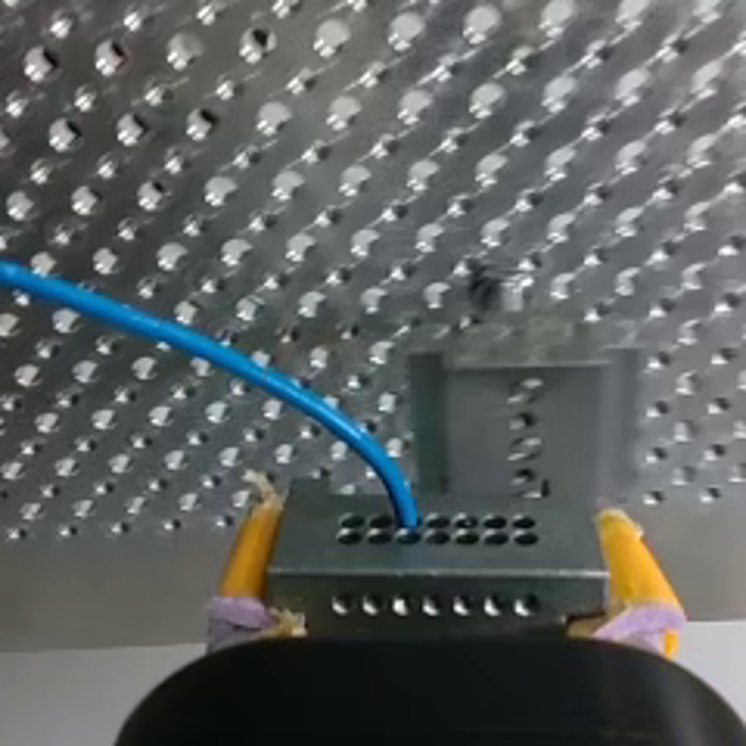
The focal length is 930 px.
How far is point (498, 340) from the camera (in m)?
0.176
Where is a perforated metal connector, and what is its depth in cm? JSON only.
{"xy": [492, 570], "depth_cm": 11.2}
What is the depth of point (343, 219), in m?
0.280
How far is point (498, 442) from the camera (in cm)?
18.1
